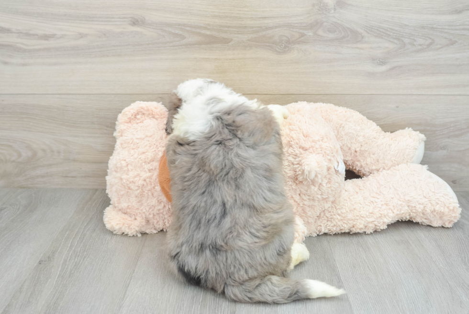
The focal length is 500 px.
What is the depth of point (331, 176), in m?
0.665
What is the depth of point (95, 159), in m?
0.813
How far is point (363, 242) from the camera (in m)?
0.691
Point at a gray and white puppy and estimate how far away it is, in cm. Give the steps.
Location: (231, 198)
Endpoints: (198, 79), (260, 301)
Span in the image = sqrt((260 - 198)**2 + (301 - 79)**2) = 230 px
Actual span ~ 26.8 cm
Distance from the camera = focal length * actual span / span in the image = 500 * 26.8 / 230 = 58.3 cm
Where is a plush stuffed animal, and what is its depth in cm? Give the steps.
Location: (303, 171)
Endpoints: (109, 167), (449, 186)
Span in the image = sqrt((449 - 109)**2 + (186 - 167)**2) = 341 px
Actual span ~ 48.0 cm
Distance from the camera = focal length * actual span / span in the image = 500 * 48.0 / 341 = 70.4 cm
